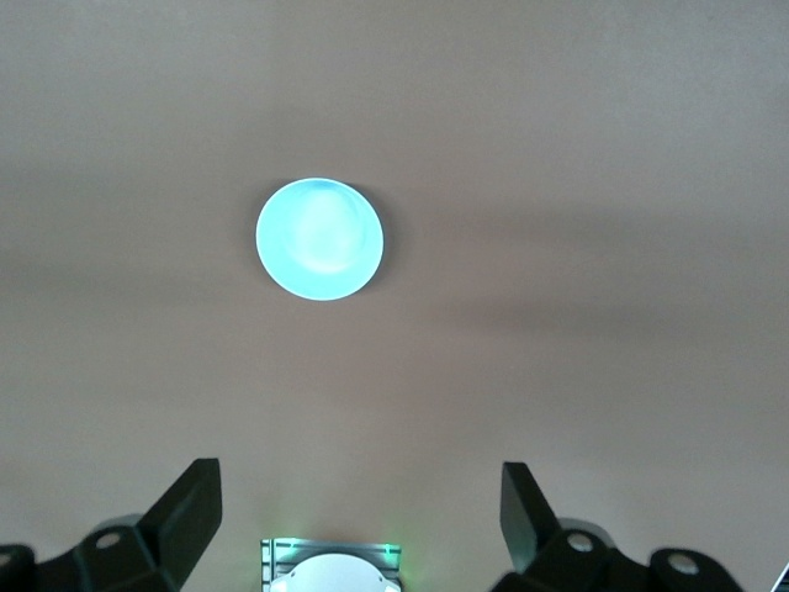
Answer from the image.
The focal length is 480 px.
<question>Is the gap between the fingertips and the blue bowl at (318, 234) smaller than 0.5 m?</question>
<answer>yes</answer>
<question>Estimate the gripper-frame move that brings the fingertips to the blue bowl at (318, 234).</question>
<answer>0.067 m to the left, 0.086 m up, 0.338 m forward</answer>
